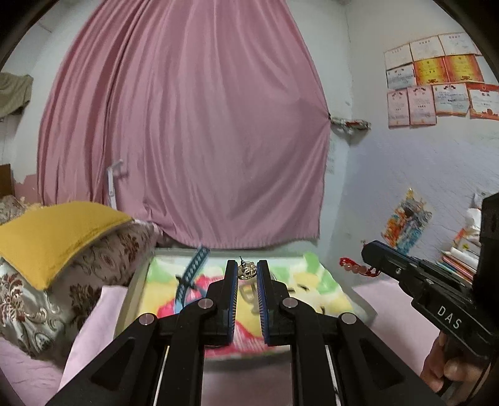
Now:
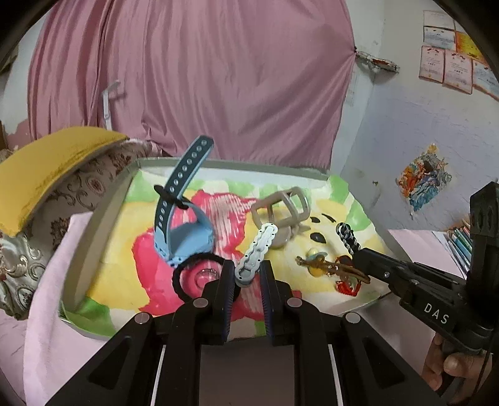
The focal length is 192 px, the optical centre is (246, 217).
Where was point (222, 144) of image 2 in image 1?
[217, 225]
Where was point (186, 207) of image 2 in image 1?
[195, 289]
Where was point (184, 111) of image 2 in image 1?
[181, 195]
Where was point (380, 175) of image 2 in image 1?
[366, 233]
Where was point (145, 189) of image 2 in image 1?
[160, 273]
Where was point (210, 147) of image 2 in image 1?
[208, 254]
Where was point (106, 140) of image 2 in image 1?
[115, 221]
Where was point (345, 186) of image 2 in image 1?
[316, 260]
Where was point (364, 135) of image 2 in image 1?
[347, 198]
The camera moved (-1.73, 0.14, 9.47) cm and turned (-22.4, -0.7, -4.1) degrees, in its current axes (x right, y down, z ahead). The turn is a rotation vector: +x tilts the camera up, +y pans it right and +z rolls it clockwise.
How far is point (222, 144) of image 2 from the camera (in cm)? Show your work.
Same point in image 1: (217, 225)
Lens distortion: small
Without the rotation = (217, 225) rotated by (22.4, 0.7, 4.1) degrees = (220, 145)
Parallax in x = 220 - 222 = -2 px, too small to triangulate
Depth: about 116.5 cm
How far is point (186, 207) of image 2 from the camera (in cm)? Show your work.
Same point in image 1: (195, 289)
Lens distortion: too large to triangulate
Depth: about 13.1 cm
